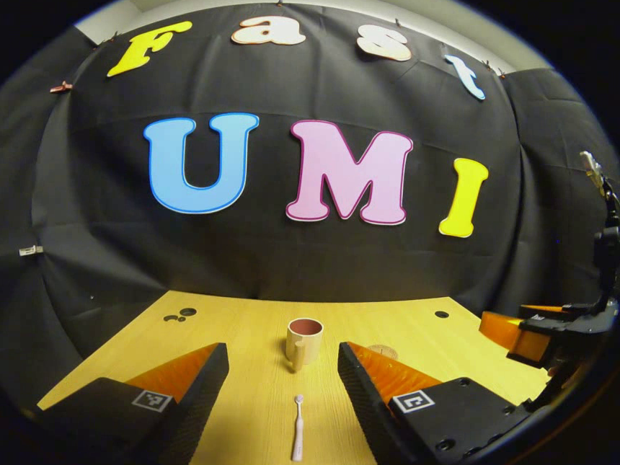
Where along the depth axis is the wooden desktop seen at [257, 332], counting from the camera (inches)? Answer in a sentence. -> From the viewpoint of this photo, the wooden desktop seen at [257, 332] is 21.6 inches away.
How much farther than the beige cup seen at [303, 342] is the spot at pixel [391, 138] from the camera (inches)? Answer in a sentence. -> Along the depth axis, the spot at pixel [391, 138] lies beyond the beige cup seen at [303, 342] by 7.3 inches.
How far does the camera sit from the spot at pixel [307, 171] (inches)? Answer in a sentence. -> From where the picture was taken, the spot at pixel [307, 171] is about 23.2 inches away.
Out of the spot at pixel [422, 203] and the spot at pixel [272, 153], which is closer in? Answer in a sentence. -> In the comparison between the spot at pixel [422, 203] and the spot at pixel [272, 153], the closer to the camera is the spot at pixel [272, 153].
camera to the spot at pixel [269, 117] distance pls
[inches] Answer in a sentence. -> The camera's distance to the spot at pixel [269, 117] comes out to 21.4 inches.
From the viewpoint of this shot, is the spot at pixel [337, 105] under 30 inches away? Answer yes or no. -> yes
